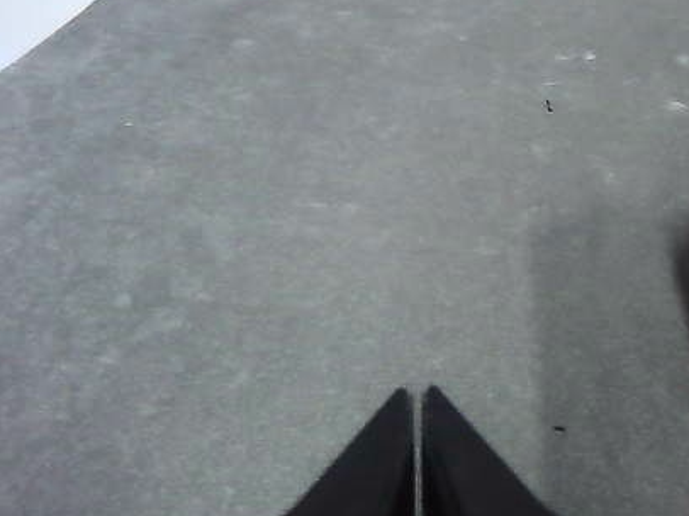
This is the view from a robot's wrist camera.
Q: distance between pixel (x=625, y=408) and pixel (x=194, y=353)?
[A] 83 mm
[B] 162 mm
[B] 162 mm
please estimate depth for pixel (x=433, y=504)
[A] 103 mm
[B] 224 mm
[A] 103 mm
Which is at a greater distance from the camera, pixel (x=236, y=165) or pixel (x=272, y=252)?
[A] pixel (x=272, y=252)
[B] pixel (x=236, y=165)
[B] pixel (x=236, y=165)
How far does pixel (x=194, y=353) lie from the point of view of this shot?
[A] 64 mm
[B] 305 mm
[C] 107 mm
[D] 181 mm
[B] 305 mm
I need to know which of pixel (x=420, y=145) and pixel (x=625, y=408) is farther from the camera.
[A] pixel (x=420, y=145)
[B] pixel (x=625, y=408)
[A] pixel (x=420, y=145)
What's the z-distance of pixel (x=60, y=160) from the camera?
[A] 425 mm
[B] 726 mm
[A] 425 mm
